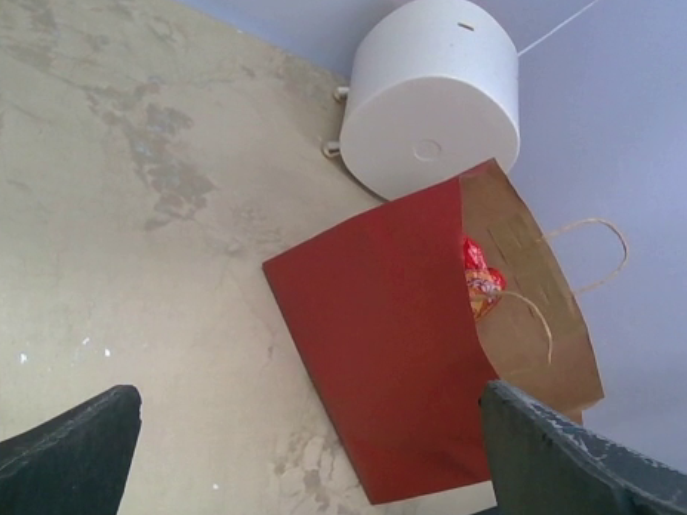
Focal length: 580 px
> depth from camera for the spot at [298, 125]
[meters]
0.834 m
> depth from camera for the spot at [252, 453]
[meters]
0.582 m
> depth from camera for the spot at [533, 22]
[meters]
0.969 m
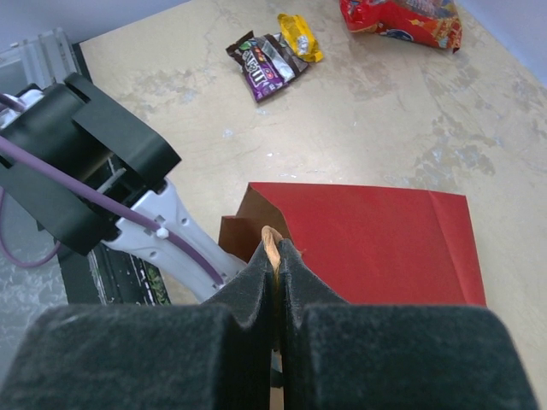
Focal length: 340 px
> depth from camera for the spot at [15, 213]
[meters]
0.522 m
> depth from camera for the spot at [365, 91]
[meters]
0.578 m
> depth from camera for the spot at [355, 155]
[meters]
0.534 m
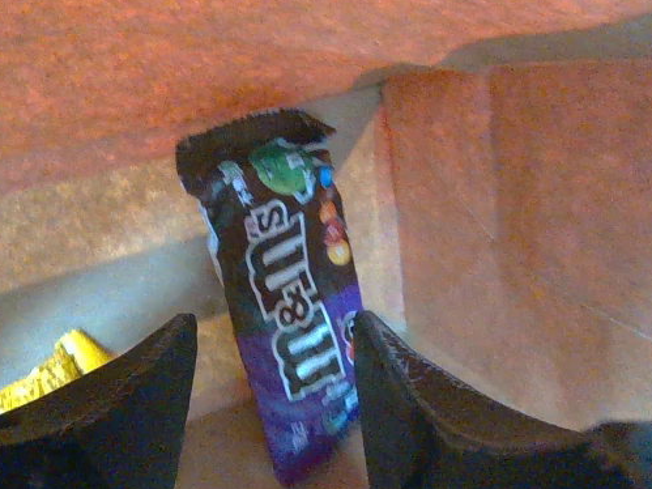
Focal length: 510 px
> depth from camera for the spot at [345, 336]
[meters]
0.192 m
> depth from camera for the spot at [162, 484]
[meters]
0.105 m
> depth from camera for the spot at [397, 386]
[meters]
0.090 m
